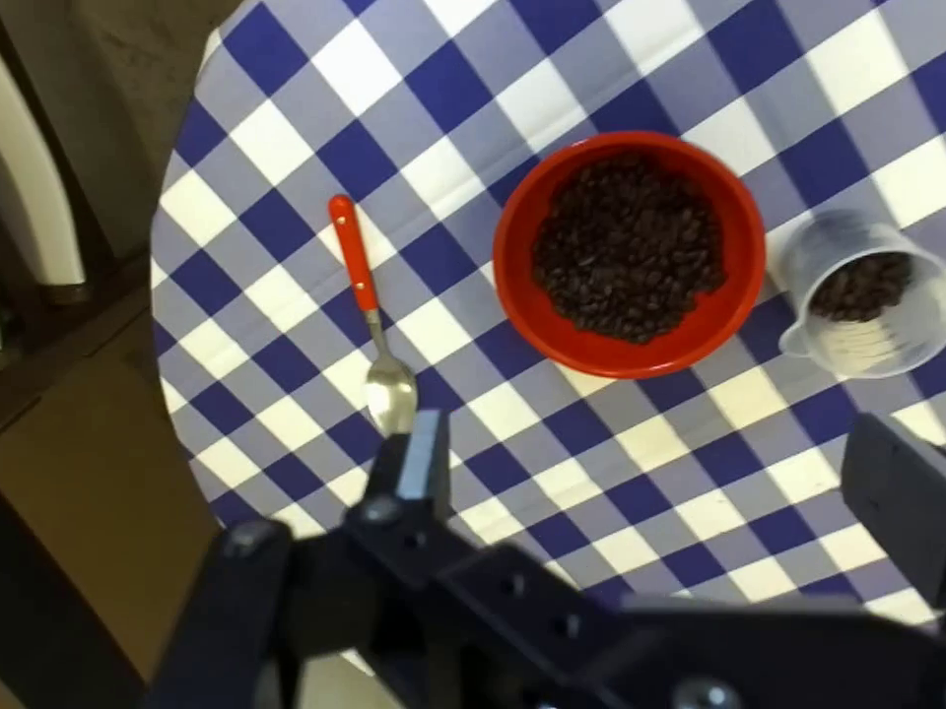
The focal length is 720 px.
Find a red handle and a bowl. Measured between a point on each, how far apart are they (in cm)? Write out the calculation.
Red handle: pixel (343, 215), depth: about 49.2 cm
Bowl: pixel (592, 353), depth: about 47.8 cm
Offset in the image plane: about 19.2 cm
Depth offset = 49.2 - 47.8 = 1.4 cm
Straight-line distance = sqrt(offset in the image plane^2 + depth offset^2) = sqrt(19.2^2 + 1.4^2) = 19.3 cm
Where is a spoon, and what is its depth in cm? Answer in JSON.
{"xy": [391, 377], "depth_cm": 55.9}
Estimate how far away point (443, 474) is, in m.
0.14
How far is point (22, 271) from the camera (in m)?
0.91
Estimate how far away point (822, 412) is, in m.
0.53
